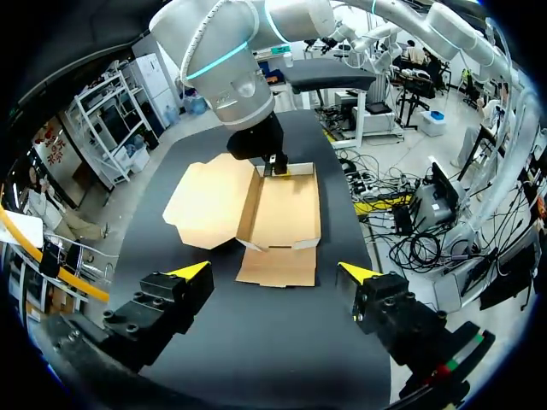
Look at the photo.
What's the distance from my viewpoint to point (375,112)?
56in

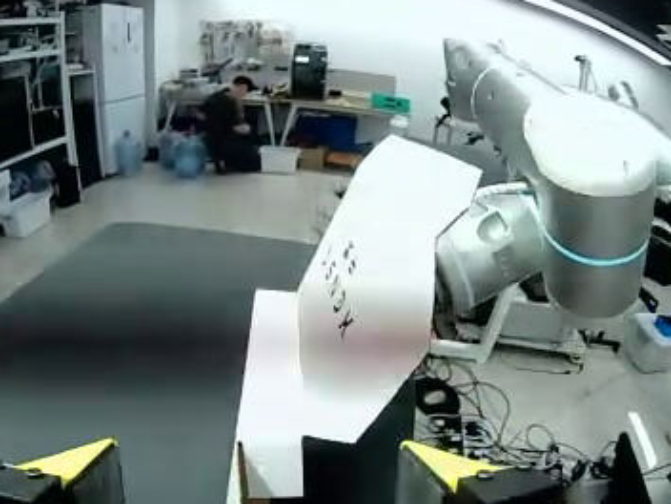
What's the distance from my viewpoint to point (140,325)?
21in

